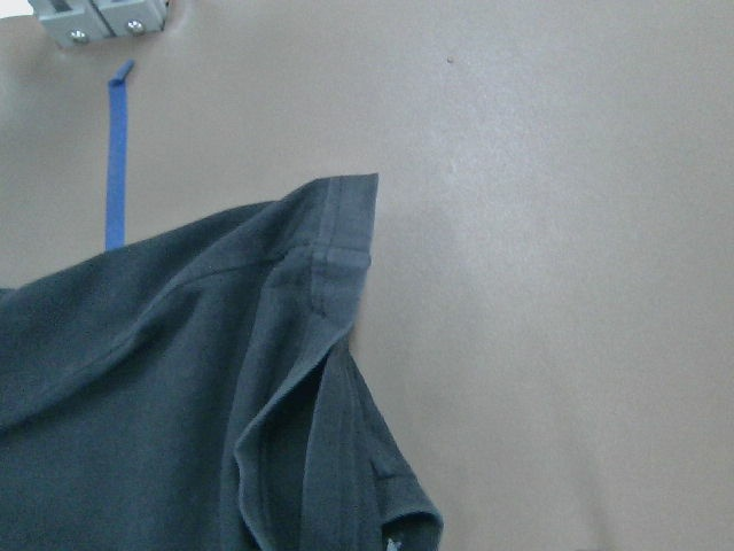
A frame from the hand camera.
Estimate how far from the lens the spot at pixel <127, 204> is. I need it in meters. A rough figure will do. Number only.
0.28
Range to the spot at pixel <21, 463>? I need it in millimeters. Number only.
228
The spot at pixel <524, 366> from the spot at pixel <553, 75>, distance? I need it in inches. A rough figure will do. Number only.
6
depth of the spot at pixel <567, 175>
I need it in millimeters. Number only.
265
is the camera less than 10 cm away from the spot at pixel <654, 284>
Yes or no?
No
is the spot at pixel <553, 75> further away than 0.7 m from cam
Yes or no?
No
